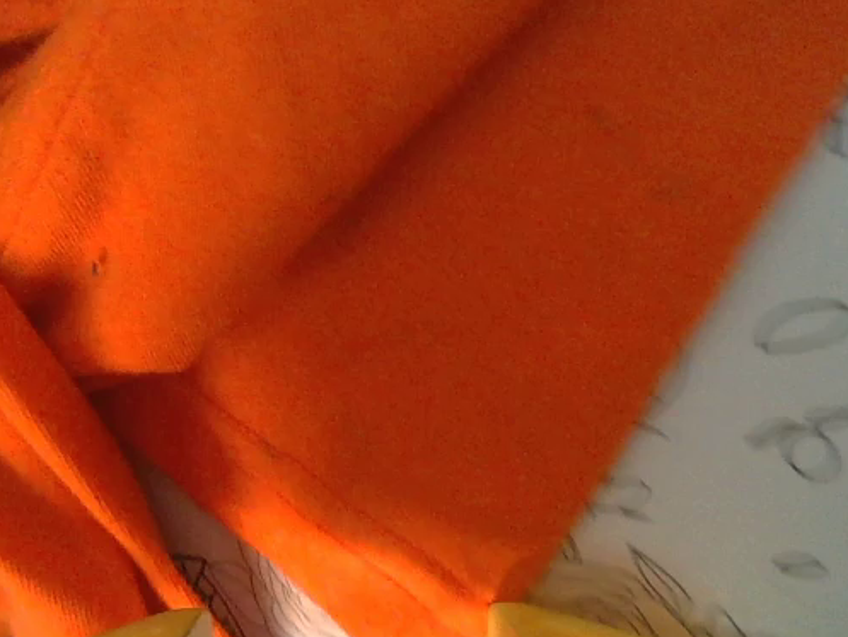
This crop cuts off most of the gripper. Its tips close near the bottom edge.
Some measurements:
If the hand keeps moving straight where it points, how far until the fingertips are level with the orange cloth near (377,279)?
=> roughly 1.8 cm
